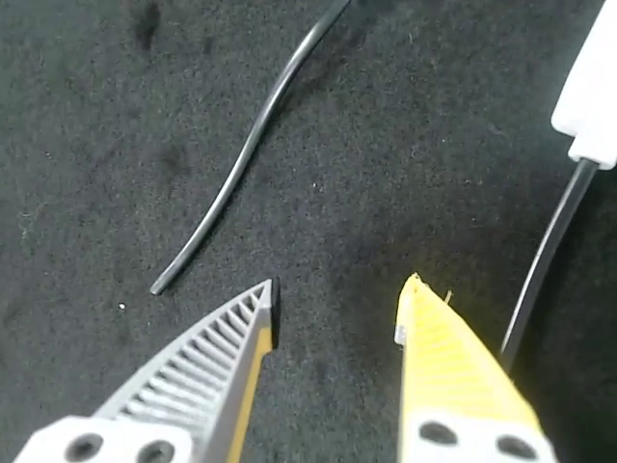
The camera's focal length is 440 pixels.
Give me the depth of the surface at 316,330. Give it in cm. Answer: Approx. 15.2 centimeters
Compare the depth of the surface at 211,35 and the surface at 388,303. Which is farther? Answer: The surface at 211,35
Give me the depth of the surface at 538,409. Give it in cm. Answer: Approx. 12.9 centimeters
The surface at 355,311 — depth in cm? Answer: Approx. 14.9 centimeters
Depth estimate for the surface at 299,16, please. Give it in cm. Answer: Approx. 16.9 centimeters
